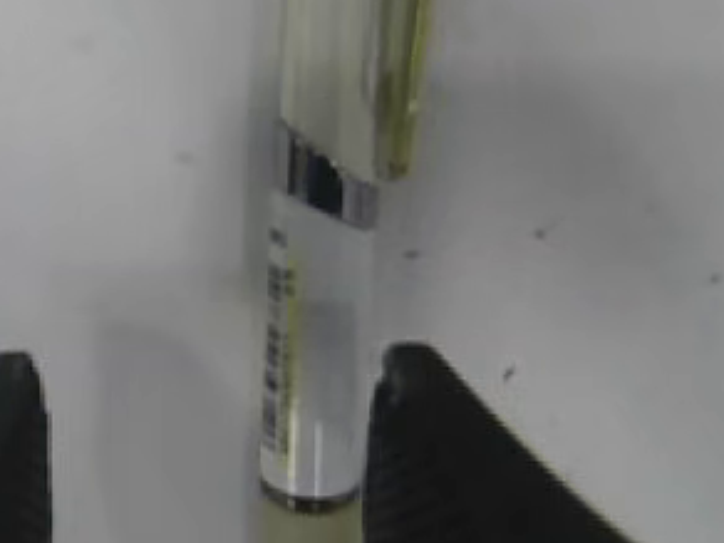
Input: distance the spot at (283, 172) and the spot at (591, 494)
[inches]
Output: 2.2 in
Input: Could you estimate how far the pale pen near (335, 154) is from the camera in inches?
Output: 5.0 in
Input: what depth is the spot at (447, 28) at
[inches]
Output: 5.3 in
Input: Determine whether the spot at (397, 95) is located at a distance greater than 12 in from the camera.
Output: No
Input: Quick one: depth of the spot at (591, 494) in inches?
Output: 6.0 in
